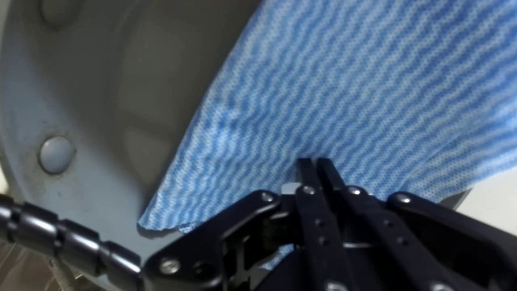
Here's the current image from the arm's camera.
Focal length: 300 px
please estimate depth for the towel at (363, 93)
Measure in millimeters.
About 140mm.
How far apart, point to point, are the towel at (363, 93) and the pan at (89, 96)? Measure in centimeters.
That's roughly 12.3cm.
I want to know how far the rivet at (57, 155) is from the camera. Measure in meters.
It's 0.120m away.
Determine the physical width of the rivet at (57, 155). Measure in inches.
Best guess: 0.6in.
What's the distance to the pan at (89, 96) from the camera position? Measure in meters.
0.128m, roughly.
